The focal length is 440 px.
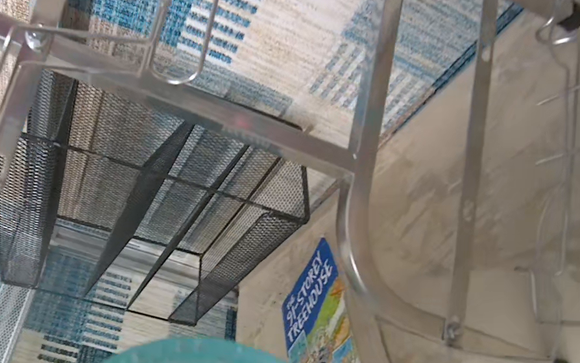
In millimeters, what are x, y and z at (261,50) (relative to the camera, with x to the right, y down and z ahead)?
(-35, -127, 479)

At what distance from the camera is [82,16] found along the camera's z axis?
16.95 inches

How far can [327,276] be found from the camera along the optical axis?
0.474 meters

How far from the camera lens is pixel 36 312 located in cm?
63.8

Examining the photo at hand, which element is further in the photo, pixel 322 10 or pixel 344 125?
pixel 344 125

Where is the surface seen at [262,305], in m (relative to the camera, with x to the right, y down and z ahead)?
(-0.046, 0.179, 0.669)

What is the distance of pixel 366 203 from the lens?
255mm

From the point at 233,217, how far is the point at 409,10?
1.118 ft

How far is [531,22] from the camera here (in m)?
0.407

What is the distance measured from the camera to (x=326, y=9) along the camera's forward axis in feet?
1.475

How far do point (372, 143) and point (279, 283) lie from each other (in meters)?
0.415

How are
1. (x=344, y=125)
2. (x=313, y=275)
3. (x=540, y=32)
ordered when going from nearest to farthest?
1. (x=540, y=32)
2. (x=313, y=275)
3. (x=344, y=125)

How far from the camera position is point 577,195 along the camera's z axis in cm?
32.4

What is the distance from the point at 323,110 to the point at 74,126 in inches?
12.44

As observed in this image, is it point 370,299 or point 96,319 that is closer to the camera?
point 370,299

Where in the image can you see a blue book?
(324, 320)

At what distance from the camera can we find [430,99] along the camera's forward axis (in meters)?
0.516

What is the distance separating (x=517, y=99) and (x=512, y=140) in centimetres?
3.2
